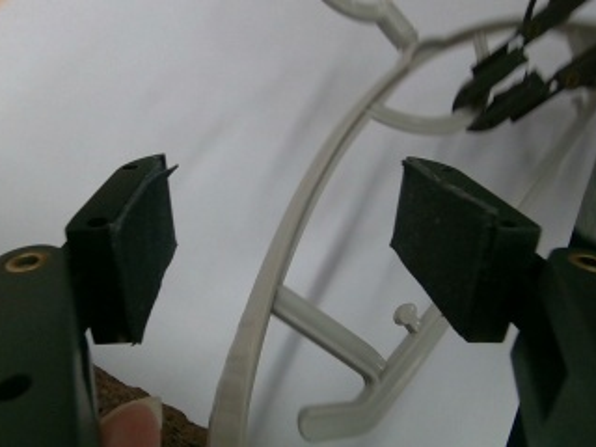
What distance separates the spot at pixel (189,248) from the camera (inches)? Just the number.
11.0

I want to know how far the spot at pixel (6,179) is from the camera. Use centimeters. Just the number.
27.1

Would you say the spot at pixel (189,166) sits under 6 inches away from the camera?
No

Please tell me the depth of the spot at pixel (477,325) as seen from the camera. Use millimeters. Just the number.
89

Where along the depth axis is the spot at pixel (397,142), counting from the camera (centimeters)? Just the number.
33.6

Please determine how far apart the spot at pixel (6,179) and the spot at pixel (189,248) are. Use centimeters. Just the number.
14.1

